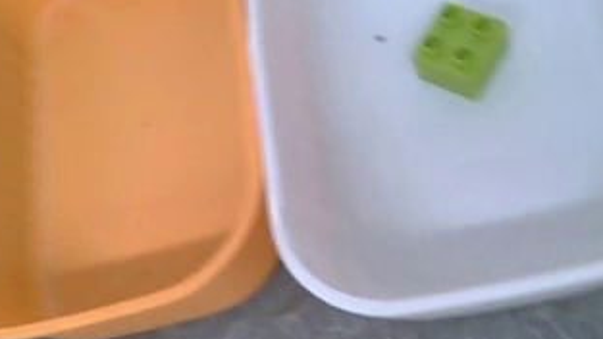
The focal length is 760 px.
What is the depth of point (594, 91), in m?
0.33
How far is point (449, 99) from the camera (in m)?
0.35
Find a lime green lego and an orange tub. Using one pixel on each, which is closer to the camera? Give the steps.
Lime green lego: pixel (459, 49), depth ≈ 33.2 cm
Orange tub: pixel (99, 87), depth ≈ 41.9 cm
Compare the depths: 33.2 < 41.9
Closer: lime green lego
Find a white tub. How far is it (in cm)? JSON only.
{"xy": [561, 183], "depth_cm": 32.3}
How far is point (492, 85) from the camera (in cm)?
34.6
